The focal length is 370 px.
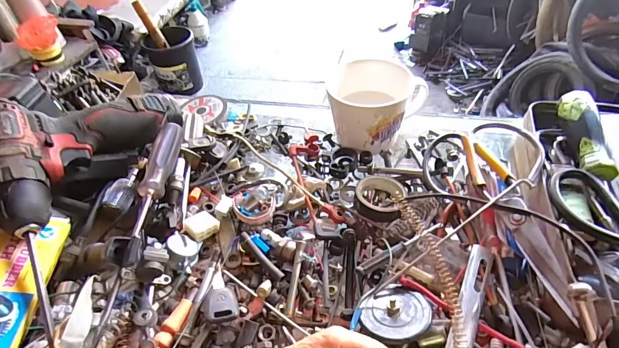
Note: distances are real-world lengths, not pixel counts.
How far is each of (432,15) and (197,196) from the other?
250.0cm

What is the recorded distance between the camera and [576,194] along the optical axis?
0.330m

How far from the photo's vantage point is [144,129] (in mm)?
448

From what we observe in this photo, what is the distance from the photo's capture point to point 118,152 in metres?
0.437

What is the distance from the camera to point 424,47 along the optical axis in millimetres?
2570

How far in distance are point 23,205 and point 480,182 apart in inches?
16.70

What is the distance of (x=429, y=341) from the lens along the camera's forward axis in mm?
287

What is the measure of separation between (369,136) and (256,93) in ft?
6.859

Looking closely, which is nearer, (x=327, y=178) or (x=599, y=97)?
(x=327, y=178)

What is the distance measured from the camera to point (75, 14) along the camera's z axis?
2240 millimetres

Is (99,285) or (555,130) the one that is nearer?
(99,285)

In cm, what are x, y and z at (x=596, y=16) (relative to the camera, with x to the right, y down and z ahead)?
(140.5, -77.1, 182.1)

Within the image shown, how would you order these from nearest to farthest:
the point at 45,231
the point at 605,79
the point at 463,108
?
the point at 45,231, the point at 605,79, the point at 463,108

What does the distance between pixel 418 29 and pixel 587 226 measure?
8.495ft

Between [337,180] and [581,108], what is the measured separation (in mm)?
259

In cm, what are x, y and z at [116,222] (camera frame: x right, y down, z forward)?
(-20.7, 5.2, 39.7)

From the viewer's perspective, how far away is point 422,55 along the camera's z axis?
258.4 centimetres

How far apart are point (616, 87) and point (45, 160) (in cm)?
221.1

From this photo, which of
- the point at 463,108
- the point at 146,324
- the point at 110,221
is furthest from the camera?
the point at 463,108

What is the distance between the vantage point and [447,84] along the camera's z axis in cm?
235.7

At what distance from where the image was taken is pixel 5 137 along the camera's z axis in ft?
1.167

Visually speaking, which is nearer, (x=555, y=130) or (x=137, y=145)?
(x=555, y=130)

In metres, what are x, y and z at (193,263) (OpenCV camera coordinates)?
(-0.114, 0.088, 0.367)
